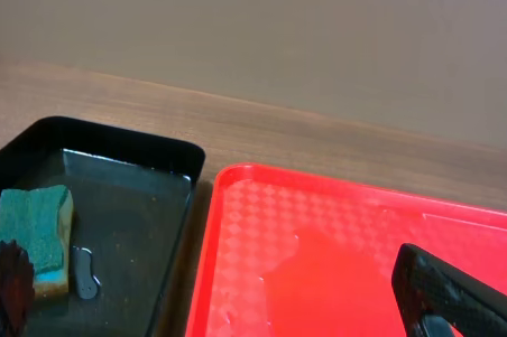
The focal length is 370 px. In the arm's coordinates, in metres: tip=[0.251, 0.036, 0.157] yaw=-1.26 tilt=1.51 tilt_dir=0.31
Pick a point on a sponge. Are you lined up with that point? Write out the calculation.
Sponge: pixel (34, 220)
Going straight down, the gripper lands: below the image
Error right in the image ~ -0.121 m
Error up in the image ~ 0.150 m
Image right, in the arm's axes = (cos(yaw), sin(yaw)) = (cos(-1.26), sin(-1.26)) = (0.306, -0.952)
Image up, in the arm's axes = (-sin(yaw), cos(yaw)) = (0.952, 0.306)
Move = error right * image right + error up * image up = -0.121 * (0.306, -0.952) + 0.150 * (0.952, 0.306) = (0.106, 0.161) m
Goal = tip + move = (0.251, 0.036) + (0.106, 0.161) = (0.357, 0.197) m
Length of the move = sqrt(0.106**2 + 0.161**2) = 0.193 m
Lined up (within 0.02 m)? 0.193 >= 0.02, so no
